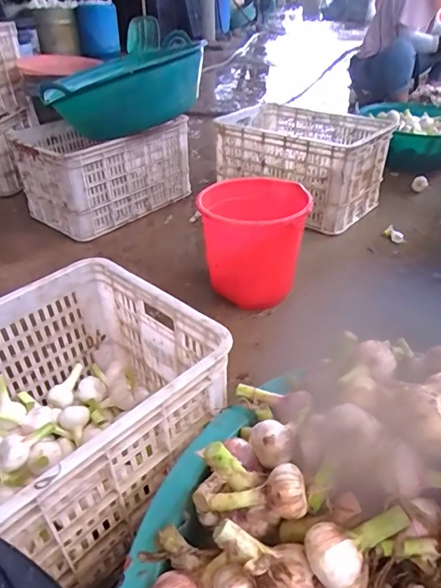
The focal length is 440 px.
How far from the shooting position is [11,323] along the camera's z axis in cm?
73.5

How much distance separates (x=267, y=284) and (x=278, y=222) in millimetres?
167

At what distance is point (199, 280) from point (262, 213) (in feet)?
0.80

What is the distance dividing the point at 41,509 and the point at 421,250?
1.32 meters

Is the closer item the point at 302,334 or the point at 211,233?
the point at 211,233

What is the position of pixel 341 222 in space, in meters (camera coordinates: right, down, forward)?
(0.400, -0.234, 1.454)

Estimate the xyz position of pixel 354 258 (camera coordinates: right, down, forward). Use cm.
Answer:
(43.5, -11.5, 143.3)

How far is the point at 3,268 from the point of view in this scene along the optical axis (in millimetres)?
1537

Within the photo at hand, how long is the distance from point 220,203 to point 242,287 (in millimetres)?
260

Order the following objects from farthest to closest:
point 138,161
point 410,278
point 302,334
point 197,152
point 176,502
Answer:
point 197,152, point 138,161, point 410,278, point 302,334, point 176,502

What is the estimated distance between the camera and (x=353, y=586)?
1.166 feet

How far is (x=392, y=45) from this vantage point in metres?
2.23

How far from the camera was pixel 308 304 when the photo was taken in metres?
1.48

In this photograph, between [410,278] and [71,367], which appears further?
[410,278]

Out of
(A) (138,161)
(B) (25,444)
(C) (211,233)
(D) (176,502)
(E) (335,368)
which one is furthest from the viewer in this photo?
(A) (138,161)

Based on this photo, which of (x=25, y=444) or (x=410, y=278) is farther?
(x=410, y=278)

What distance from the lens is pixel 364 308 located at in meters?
1.41

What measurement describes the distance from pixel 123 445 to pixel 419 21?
2.46 m

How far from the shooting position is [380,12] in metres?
2.18

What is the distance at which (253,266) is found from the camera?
1.02 metres

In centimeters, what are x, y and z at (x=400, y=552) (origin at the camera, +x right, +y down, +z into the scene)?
(15.0, 21.5, 36.7)

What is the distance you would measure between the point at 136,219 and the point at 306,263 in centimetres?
62.4

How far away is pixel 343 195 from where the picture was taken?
1.38 metres
